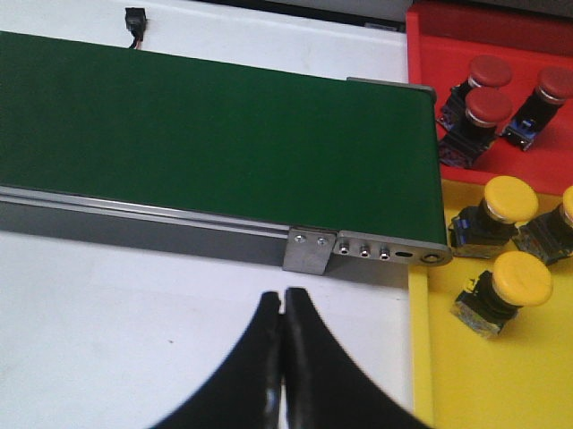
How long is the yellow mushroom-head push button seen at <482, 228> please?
~81 mm
